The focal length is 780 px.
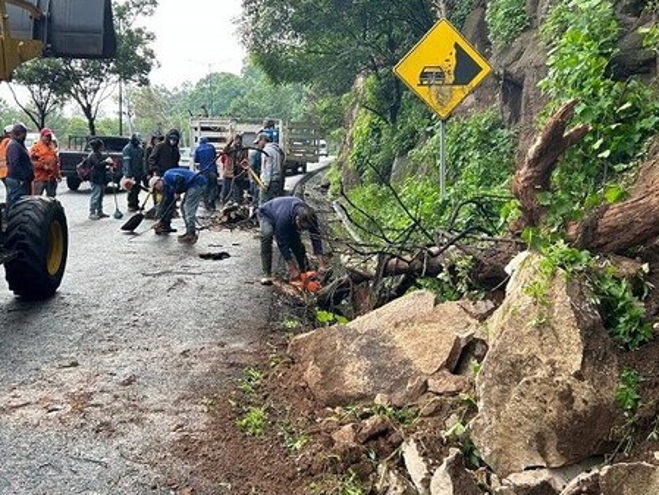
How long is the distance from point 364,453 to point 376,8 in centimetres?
1542

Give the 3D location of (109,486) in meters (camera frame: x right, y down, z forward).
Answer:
(-1.03, 1.12, 3.61)

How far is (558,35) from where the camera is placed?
8177 mm

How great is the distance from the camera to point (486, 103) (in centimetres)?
1313

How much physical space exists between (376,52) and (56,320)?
1359 centimetres

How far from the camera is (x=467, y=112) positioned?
13759 millimetres

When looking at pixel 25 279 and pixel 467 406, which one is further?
pixel 25 279

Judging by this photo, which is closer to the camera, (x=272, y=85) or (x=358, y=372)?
(x=358, y=372)

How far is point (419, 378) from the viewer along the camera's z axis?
14.2 feet

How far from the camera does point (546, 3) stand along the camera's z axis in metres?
10.6

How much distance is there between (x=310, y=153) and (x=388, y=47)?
10122 millimetres

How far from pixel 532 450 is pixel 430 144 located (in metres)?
10.9

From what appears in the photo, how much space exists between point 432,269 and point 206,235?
7714 mm

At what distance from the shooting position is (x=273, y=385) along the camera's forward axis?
16.8ft

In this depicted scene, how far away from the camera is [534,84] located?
387 inches

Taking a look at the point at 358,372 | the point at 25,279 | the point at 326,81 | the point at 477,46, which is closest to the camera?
the point at 358,372

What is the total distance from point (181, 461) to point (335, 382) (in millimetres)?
1138

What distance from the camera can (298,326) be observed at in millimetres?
6898

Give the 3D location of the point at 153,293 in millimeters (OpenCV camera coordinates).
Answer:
(-1818, 471, 8023)

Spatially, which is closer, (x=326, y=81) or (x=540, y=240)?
(x=540, y=240)

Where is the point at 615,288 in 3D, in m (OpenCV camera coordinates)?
(1.34, 0.19, 3.66)

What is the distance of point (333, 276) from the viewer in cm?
795

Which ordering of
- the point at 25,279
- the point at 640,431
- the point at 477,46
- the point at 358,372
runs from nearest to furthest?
the point at 640,431
the point at 358,372
the point at 25,279
the point at 477,46
